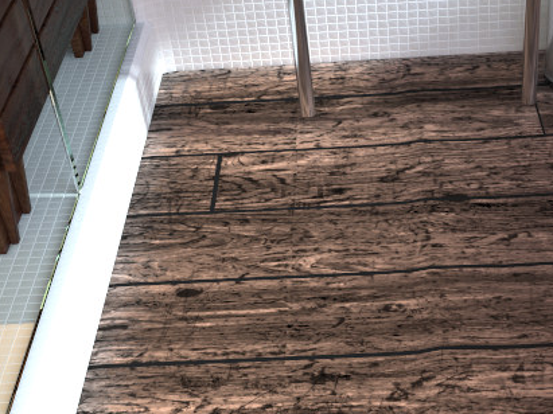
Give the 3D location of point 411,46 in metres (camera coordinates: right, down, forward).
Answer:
(0.28, -0.33, 2.53)

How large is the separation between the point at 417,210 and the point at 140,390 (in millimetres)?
602

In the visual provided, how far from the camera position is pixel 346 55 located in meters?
2.55

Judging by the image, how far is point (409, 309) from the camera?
5.88 feet

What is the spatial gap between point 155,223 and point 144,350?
0.35m

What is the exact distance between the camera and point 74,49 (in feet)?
6.44

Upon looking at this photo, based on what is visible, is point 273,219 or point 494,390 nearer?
point 494,390

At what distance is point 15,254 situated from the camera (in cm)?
155

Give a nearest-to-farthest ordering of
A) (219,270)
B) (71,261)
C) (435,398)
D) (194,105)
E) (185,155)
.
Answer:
(435,398) → (71,261) → (219,270) → (185,155) → (194,105)

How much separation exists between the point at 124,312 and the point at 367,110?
2.41 feet

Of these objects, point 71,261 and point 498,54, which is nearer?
point 71,261

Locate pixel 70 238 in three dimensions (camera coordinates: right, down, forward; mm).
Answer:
(-308, 49, 1814)

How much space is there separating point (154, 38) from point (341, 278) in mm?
855

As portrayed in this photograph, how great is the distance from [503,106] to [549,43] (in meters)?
0.15

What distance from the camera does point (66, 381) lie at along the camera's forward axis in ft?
5.36

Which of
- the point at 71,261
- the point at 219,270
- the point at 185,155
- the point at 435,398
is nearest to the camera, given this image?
the point at 435,398

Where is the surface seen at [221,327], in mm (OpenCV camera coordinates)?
(-83, 182, 1802)

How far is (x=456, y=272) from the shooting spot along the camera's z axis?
1.86m

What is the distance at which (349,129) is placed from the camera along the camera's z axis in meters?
2.29

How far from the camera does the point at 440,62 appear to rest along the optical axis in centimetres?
251

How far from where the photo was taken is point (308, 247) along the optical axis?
1.96 m

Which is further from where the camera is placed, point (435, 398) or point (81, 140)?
point (81, 140)

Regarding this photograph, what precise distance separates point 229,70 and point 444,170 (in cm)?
63
